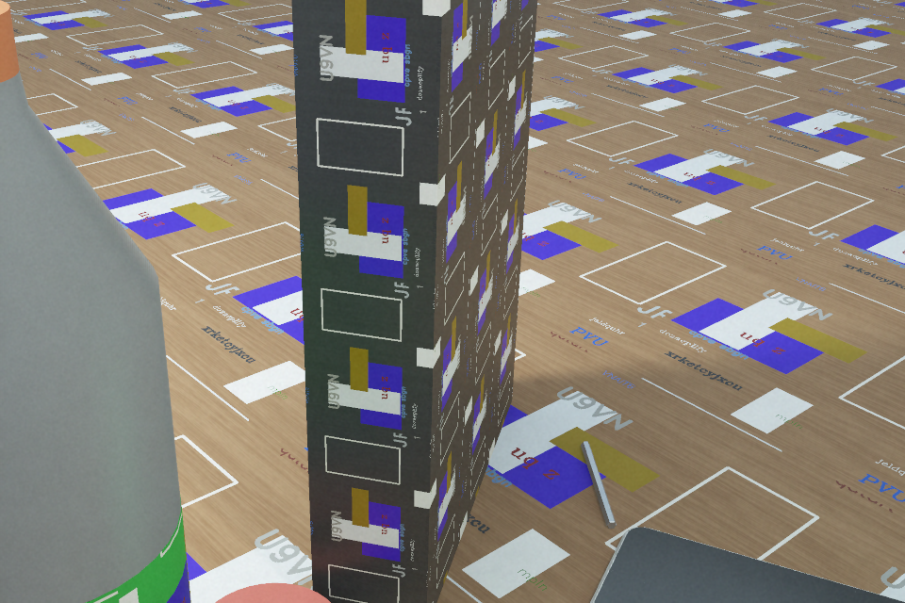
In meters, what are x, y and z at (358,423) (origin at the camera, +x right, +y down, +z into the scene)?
(-0.040, 0.052, 0.479)

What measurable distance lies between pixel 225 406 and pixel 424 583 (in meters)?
0.228

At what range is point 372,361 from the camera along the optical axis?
463mm

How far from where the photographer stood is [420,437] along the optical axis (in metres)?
0.475

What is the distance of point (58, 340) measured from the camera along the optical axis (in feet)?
0.923

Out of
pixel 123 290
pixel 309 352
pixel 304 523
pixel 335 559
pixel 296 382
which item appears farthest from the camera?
pixel 296 382

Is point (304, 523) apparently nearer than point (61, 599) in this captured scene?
No

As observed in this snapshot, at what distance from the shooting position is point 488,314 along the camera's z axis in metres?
0.573

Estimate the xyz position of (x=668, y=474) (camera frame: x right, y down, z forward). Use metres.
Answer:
(0.123, 0.098, 0.640)

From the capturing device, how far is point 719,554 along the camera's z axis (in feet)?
1.859

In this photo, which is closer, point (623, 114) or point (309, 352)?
point (309, 352)

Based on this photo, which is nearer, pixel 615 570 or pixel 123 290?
pixel 123 290

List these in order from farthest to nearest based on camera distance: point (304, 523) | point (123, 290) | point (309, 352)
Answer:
point (304, 523) > point (309, 352) > point (123, 290)

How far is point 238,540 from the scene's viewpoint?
1.896 ft

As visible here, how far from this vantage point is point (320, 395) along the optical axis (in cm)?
47.7

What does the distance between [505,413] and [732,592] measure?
18.9 cm

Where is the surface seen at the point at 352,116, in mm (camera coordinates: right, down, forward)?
(-37, -69, 417)

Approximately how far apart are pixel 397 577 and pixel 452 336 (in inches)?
4.56

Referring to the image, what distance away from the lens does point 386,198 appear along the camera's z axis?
429 millimetres

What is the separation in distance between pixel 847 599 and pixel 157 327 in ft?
1.239

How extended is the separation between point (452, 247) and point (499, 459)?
22.0cm

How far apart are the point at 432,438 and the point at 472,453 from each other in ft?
0.366

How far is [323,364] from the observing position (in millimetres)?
470
